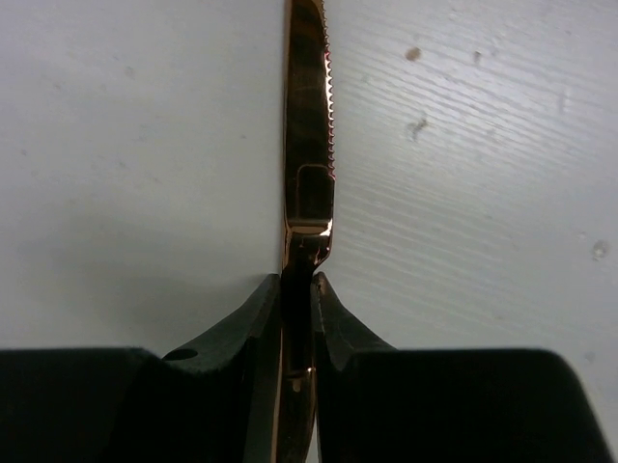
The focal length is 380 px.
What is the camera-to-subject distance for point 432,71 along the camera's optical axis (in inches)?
5.49

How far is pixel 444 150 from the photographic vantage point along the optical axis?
14.3cm

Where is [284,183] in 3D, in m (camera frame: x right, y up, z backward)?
(-0.010, 0.019, -0.140)

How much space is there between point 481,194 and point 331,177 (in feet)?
0.19

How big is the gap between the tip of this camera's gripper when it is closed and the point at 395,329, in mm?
43

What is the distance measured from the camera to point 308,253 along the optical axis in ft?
0.47

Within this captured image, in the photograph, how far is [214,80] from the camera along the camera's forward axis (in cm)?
13.8

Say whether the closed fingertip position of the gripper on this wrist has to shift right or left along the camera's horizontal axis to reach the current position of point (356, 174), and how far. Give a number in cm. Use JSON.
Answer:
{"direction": "right", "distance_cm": 2.2}

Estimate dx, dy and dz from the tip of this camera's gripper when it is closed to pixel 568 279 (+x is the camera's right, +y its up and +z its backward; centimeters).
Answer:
(10.7, 0.1, 0.0)

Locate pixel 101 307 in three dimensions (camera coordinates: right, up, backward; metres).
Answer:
(-0.082, -0.029, -0.148)

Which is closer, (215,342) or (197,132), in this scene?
(215,342)

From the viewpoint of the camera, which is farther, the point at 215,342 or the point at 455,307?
the point at 455,307

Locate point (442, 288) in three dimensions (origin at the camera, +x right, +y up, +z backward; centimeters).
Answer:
(5.2, -2.1, -14.9)

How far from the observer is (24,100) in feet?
0.45

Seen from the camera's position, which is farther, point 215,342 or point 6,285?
point 6,285

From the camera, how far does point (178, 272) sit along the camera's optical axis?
0.15 metres

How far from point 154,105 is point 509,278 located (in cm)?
15.0

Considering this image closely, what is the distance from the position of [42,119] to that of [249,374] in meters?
0.13

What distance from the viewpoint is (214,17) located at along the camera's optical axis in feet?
0.45

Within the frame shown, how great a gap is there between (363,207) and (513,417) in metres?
0.12

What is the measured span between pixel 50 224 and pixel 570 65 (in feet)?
0.67

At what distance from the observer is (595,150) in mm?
144

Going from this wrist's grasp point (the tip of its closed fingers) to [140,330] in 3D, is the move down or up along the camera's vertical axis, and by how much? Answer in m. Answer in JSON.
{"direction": "down", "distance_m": 0.019}

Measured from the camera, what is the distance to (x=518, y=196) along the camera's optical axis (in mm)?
145

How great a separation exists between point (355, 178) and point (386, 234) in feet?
0.08
